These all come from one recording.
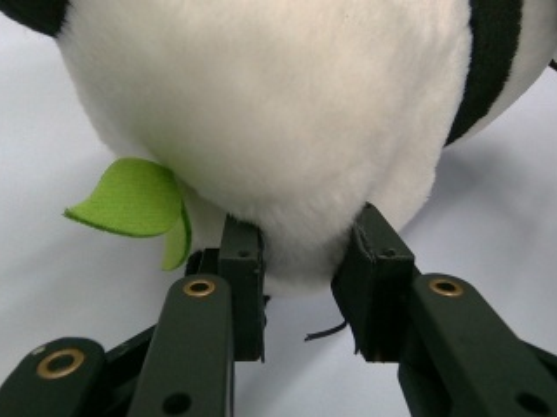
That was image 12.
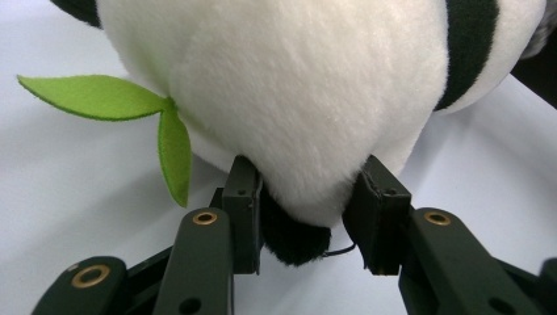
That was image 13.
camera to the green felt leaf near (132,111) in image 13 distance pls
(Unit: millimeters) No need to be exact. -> ~84 millimetres.
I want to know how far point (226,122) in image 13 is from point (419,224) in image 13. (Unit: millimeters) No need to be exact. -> ~61 millimetres.
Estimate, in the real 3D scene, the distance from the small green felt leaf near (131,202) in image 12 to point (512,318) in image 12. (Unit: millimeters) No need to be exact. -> ~189 millimetres.
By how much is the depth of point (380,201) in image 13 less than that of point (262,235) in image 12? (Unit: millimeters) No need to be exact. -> 21 millimetres.
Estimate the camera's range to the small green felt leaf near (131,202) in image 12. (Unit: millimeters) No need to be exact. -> ~84 millimetres.
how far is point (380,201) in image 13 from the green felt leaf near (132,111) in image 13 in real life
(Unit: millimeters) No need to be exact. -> ~75 millimetres.
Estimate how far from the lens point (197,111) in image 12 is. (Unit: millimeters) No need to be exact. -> ~94 millimetres.
